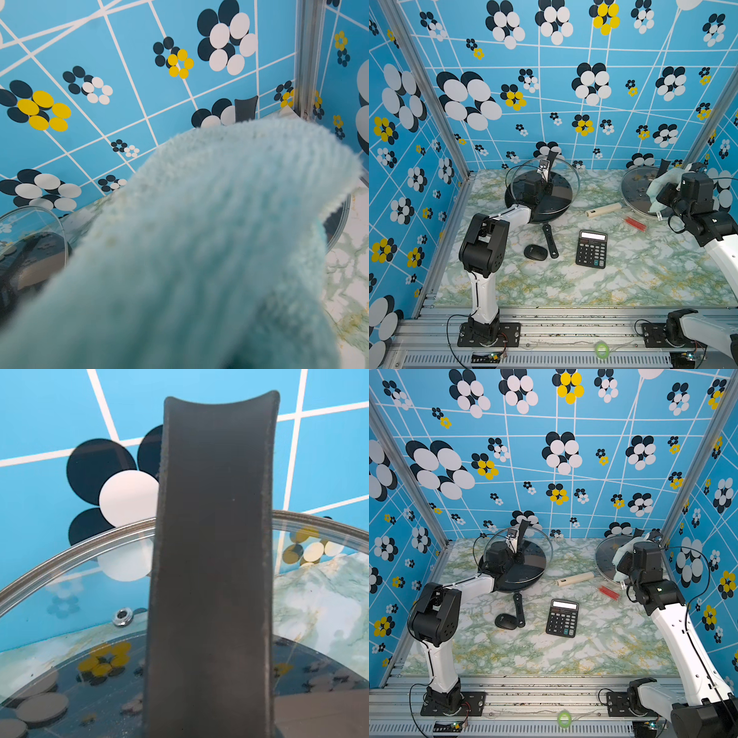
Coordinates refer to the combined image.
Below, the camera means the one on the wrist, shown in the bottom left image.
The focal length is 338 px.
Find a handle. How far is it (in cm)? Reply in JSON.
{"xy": [215, 582], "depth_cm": 9.6}
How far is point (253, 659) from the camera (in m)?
0.088
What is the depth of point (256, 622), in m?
0.091
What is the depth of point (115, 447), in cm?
27.1
